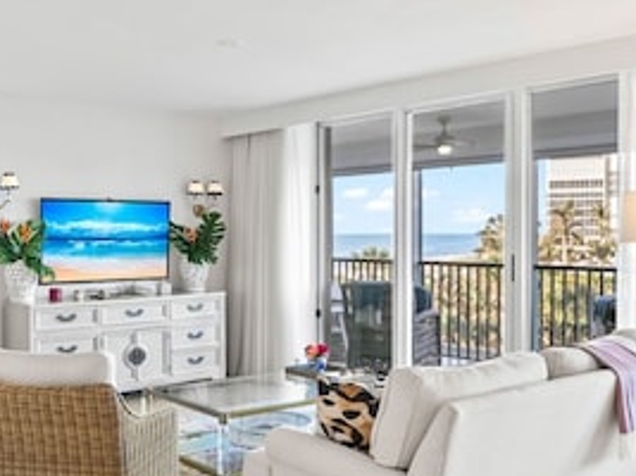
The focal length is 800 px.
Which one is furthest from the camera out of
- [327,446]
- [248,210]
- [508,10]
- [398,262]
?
[248,210]

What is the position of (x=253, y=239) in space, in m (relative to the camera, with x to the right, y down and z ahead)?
(-0.59, 0.01, 7.07)

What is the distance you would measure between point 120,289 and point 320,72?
98.7 inches

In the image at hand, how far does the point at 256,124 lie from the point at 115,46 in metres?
2.47

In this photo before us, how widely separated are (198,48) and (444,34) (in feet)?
4.54

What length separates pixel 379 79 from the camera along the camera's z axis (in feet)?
18.7

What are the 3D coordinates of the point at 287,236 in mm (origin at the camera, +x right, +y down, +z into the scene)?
(-284, -8, 6786)

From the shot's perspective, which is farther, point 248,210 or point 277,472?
point 248,210

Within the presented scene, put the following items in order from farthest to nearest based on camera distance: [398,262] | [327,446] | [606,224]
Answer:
[398,262], [606,224], [327,446]

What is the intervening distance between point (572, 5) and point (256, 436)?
2849 mm

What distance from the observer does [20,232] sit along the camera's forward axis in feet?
19.1

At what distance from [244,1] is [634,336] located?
7.52 ft

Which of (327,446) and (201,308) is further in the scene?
(201,308)

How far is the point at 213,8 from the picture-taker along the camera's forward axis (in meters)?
3.82

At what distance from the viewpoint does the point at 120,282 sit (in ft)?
21.4

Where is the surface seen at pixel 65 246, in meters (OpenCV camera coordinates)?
(-2.04, 0.07, 6.21)

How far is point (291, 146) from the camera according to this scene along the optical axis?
6777 millimetres

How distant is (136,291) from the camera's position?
6529 mm

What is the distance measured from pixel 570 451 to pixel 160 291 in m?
4.43

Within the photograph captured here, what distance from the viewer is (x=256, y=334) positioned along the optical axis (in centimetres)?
698

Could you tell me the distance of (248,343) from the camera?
7047 millimetres

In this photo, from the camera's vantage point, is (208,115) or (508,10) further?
(208,115)

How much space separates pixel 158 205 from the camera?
6.79m
